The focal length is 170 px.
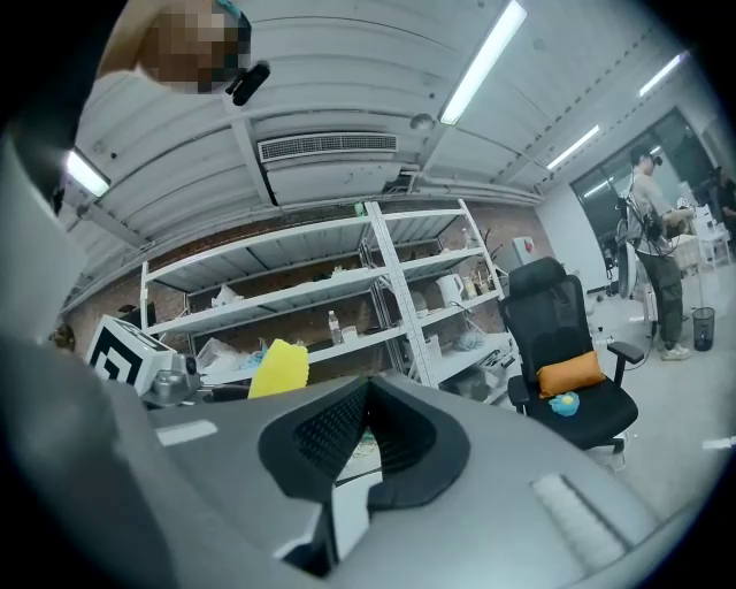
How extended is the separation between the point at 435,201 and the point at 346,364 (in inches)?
96.44

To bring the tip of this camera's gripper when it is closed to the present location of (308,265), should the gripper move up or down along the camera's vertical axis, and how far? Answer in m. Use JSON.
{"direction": "up", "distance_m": 0.337}

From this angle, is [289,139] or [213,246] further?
[213,246]

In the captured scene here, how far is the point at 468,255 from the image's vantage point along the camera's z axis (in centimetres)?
139.6

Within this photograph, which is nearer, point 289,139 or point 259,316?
point 289,139

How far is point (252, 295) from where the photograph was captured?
1532 mm

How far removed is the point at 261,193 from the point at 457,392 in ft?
8.653

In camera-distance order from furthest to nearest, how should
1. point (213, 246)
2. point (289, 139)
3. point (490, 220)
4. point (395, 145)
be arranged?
point (490, 220) → point (213, 246) → point (395, 145) → point (289, 139)

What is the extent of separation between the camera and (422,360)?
1084 millimetres

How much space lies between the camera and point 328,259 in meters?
1.727

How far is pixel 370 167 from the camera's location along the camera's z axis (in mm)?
1523

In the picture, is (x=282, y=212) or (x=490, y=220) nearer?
(x=282, y=212)

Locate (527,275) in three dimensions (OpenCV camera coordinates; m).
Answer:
(0.897, -0.101, 0.791)

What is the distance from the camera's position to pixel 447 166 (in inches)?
80.86

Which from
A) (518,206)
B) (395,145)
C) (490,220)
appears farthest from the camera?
(518,206)

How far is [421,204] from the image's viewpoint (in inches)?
87.92

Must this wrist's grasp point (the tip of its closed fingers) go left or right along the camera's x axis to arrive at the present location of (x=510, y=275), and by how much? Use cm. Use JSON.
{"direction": "right", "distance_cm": 82.8}

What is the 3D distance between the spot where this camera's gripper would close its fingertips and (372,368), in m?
1.657

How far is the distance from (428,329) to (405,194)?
1.668 metres

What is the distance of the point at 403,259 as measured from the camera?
1946 mm

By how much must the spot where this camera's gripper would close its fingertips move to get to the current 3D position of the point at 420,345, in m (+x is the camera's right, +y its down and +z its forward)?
(0.341, 0.295, 0.997)

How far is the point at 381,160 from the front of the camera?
1528 mm

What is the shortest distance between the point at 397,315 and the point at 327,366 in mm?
844

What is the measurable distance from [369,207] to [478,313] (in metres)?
1.852

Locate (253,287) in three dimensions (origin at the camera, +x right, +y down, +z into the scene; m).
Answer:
(-1.159, -0.062, 1.548)

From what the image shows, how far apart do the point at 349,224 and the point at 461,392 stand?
1544 mm

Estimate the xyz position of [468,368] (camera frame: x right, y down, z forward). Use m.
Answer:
(0.860, 0.659, 1.330)
